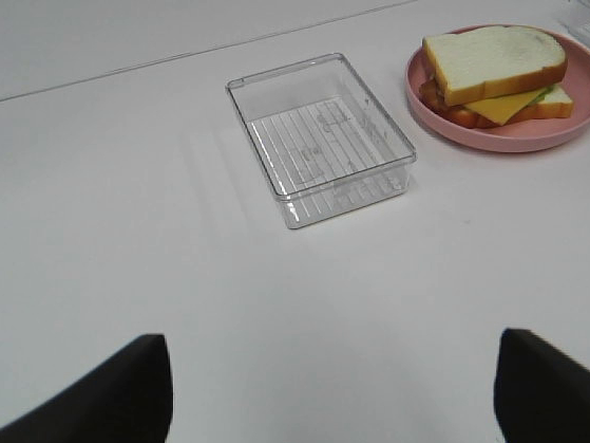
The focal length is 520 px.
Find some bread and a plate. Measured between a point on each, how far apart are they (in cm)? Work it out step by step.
Bread: at (487, 62), depth ~ 53.8 cm
Plate: at (585, 79), depth ~ 56.9 cm
Difference in the image plane ~ 11.5 cm
Depth difference = 56.9 - 53.8 = 3.1 cm
Straight-line distance = sqrt(difference in the image plane**2 + depth difference**2) = sqrt(11.5**2 + 3.1**2) = 11.9 cm
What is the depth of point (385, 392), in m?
0.370
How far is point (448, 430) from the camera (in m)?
0.351
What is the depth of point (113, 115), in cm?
60.6
